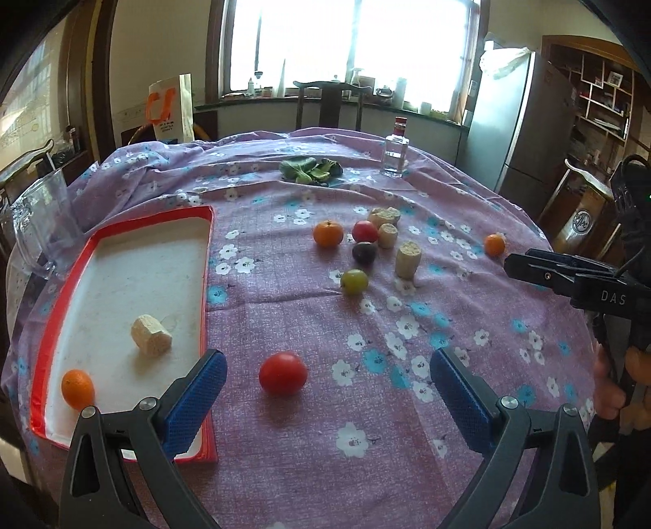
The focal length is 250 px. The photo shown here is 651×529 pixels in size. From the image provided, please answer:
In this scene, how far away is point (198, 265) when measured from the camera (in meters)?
0.260

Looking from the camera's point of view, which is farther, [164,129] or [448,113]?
[448,113]

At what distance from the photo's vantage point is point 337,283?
0.864ft

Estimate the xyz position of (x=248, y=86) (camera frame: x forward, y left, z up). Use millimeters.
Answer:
(1222, 527, 1257)

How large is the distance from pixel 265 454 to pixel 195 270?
0.204 m

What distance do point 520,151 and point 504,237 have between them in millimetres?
1263

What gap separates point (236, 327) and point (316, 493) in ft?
0.503

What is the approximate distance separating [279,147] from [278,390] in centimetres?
65.0

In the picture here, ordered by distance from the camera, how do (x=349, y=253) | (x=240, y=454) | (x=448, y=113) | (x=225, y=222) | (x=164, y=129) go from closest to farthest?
(x=240, y=454), (x=349, y=253), (x=225, y=222), (x=164, y=129), (x=448, y=113)

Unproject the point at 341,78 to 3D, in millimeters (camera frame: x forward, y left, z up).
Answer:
(1261, -83, 1317)

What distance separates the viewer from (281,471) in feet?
0.426

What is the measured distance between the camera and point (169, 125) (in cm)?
57.2

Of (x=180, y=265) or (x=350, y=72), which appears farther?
(x=350, y=72)

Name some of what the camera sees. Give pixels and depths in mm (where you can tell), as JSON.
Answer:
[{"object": "red tomato", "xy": [282, 373], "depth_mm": 161}, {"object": "clear plastic jug", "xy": [44, 220]}, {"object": "green fruit", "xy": [354, 281], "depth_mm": 241}, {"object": "glass bottle", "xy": [395, 150]}, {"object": "pale cut chunk", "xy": [151, 337], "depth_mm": 162}, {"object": "dark plum-like fruit", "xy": [364, 252], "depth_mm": 279}]

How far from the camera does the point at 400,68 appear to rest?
1228 mm

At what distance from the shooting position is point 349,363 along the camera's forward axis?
0.198 meters

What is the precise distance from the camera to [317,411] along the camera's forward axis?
16.7 centimetres

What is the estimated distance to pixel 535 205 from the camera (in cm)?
122.2
